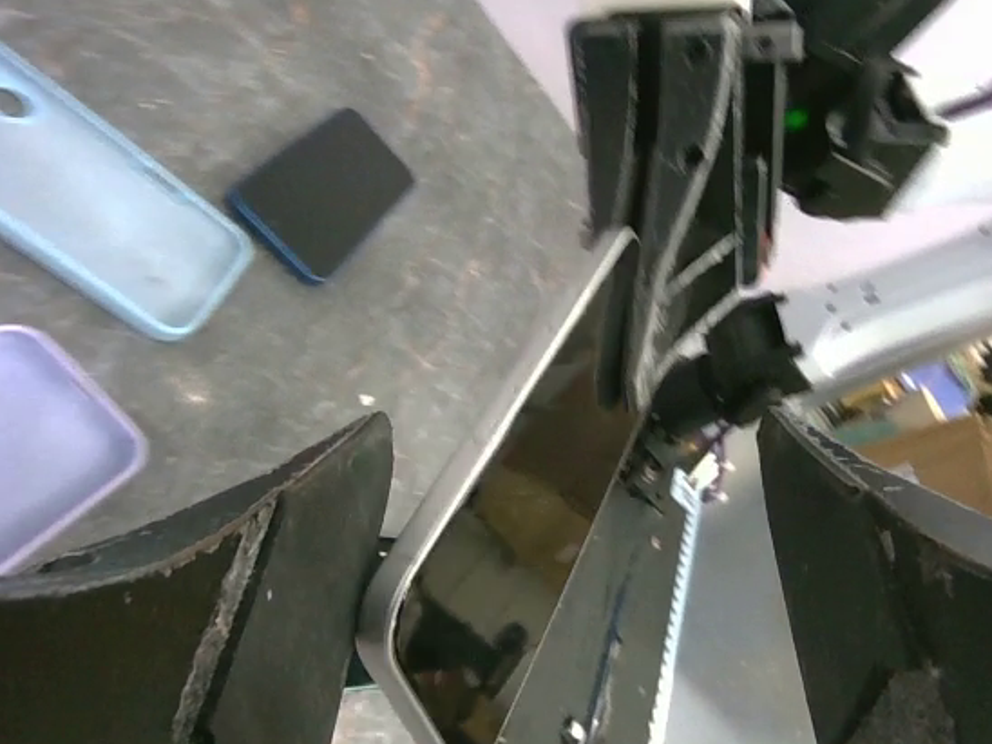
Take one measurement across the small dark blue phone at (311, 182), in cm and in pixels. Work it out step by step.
Actual span ≈ 6.9 cm
Edges: (279, 151), (365, 236)
Apparent span = sqrt((365 - 279)^2 + (236 - 151)^2) = 121 px
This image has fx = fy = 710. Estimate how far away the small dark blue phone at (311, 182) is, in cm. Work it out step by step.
Distance = focal length * actual span / apparent span = 710 * 6.9 / 121 = 40.5 cm
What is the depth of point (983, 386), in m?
1.351
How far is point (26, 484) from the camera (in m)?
0.263
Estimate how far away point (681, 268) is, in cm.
24.6
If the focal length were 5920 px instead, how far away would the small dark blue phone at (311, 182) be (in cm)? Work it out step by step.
Distance = focal length * actual span / apparent span = 5920 * 6.9 / 121 = 337.6 cm
